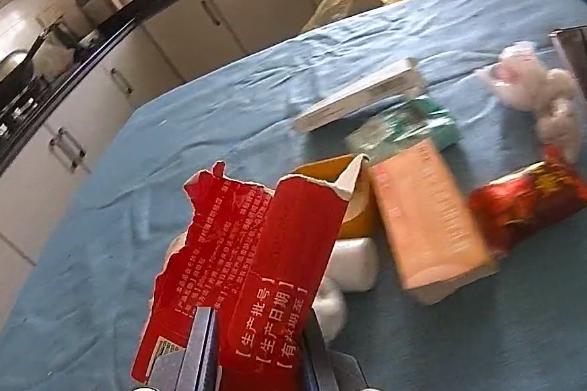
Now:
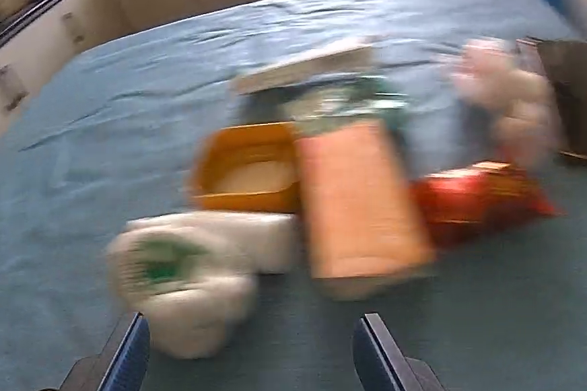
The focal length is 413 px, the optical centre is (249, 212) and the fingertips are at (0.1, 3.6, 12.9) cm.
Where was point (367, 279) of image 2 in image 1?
[443, 284]
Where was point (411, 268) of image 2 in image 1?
[481, 269]
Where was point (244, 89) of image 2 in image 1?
[307, 127]
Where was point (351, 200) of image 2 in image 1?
[420, 217]
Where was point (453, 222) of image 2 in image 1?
[511, 223]
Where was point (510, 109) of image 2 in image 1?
[549, 108]
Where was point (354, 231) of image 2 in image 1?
[426, 244]
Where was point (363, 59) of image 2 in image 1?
[409, 81]
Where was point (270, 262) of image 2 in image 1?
[356, 281]
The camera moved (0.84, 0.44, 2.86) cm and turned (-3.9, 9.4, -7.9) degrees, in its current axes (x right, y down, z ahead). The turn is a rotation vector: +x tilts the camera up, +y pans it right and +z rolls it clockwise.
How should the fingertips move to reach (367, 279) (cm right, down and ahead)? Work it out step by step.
Same point in image 1: (443, 284)
Lens distortion: too large to triangulate
Depth: about 17.3 cm
Right of the camera: about 5.1 cm
Down from the camera: about 2.9 cm
From the fingertips = (right, down, depth) - fingertips = (5.1, 2.9, 17.3) - (0.1, 3.6, 12.9) = (5.0, -0.7, 4.4) cm
Between the fingers? no
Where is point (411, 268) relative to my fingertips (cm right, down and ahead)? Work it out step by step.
Same point in image 1: (481, 269)
Lens distortion: too large to triangulate
Depth: about 16.9 cm
Right of the camera: about 7.1 cm
Down from the camera: about 2.5 cm
From the fingertips = (right, down, depth) - fingertips = (7.1, 2.5, 16.9) - (0.1, 3.6, 12.9) = (7.0, -1.1, 4.0) cm
Between the fingers? no
